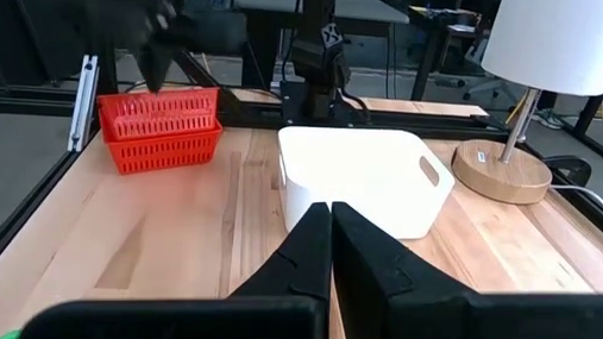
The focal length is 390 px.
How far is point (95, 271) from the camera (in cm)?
37.8
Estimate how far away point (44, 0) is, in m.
2.698
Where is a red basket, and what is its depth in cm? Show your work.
Position in the image: (182, 144)
Edges: (104, 135), (220, 126)
Apparent span = √((220 − 104)² + (135 − 126)²) = 116 px
Real span ≈ 15.4 cm
Depth = focal length × real span ÷ apparent span = 390 × 15.4 ÷ 116 = 51.8 cm
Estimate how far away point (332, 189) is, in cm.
42.7
